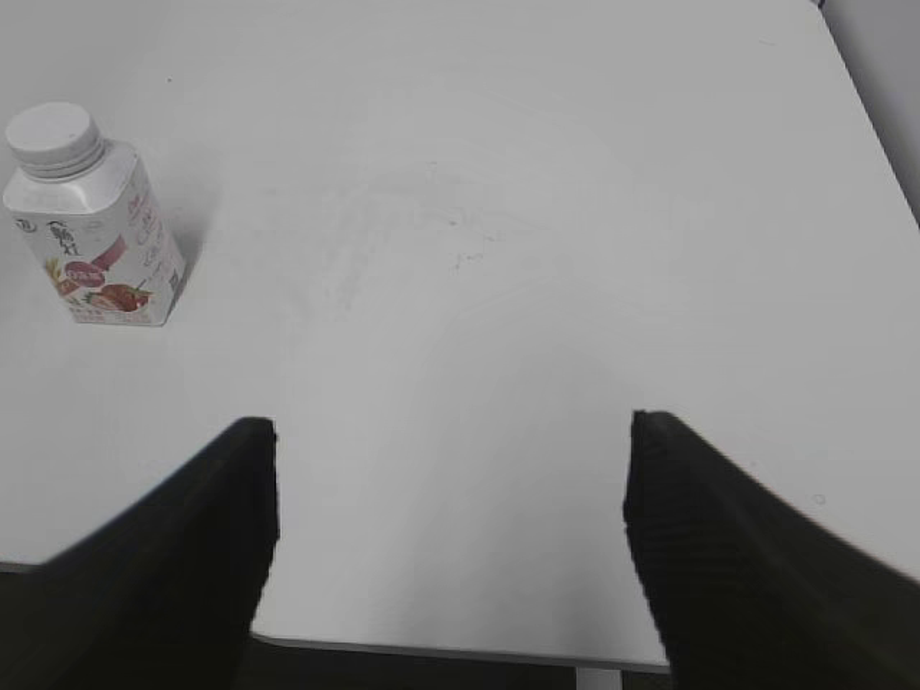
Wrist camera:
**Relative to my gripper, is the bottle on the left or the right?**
left

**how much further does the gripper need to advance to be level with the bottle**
approximately 9.8 inches

